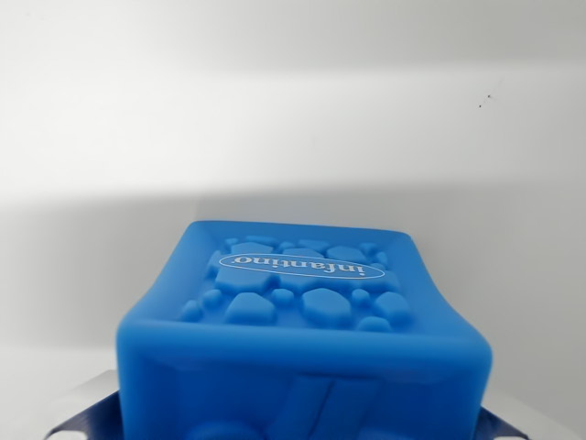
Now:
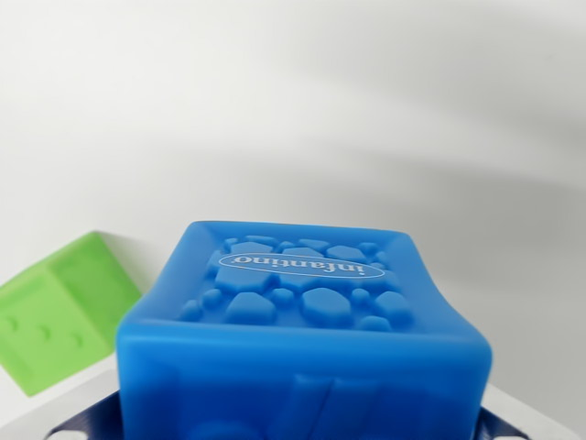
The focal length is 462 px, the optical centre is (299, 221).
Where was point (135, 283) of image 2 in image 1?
out of view
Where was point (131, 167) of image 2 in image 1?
out of view
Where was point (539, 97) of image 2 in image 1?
[497, 178]
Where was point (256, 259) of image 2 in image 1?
moved
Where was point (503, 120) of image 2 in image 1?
[435, 244]
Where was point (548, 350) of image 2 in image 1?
out of view
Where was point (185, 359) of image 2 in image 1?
moved
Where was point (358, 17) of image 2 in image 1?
[54, 145]
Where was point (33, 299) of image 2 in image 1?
out of view
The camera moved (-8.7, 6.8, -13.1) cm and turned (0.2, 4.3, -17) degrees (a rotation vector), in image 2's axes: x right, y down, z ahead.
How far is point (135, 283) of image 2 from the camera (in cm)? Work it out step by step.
In image 1: out of view, so can't triangulate
Estimated depth ≈ 27.5 cm
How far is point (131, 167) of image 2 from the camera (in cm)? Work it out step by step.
In image 1: out of view, so can't triangulate
Estimated depth ≈ 25.6 cm
